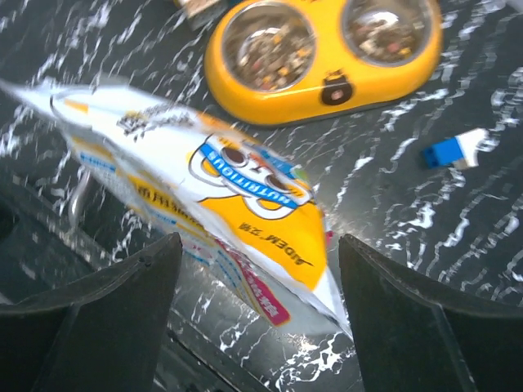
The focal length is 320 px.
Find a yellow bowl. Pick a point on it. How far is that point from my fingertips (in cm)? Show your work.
Where the fingertips would meet: at (258, 241), depth ≈ 14.9 cm
Yellow bowl: at (344, 79), depth ≈ 45.5 cm
Ahead = object depth - fingertip depth = 45.5 - 14.9 = 30.6 cm
Right of the fingertips ≈ 11.9 cm
Down from the fingertips ≈ -19.0 cm
Total distance = √(ahead² + right² + down²) = √(30.6² + 11.9² + (-19.0)²) = 37.9 cm
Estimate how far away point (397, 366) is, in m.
0.085
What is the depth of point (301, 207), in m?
0.271
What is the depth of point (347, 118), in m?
0.498
